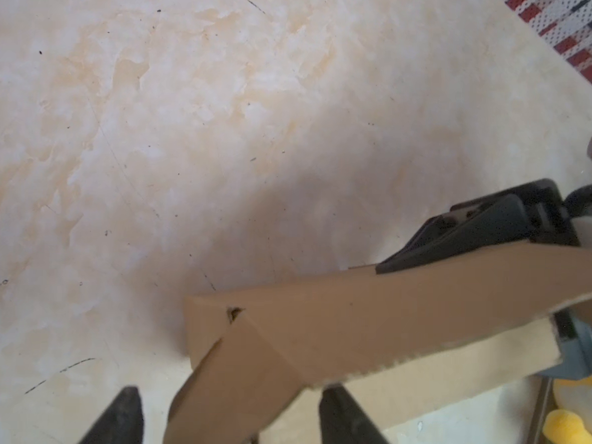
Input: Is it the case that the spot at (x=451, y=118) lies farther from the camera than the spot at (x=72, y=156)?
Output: Yes
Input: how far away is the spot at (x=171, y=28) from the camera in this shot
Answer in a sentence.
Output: The spot at (x=171, y=28) sits 12.7 in from the camera.
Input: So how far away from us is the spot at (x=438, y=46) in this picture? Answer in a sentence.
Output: Looking through the camera, the spot at (x=438, y=46) is about 19.2 in away.
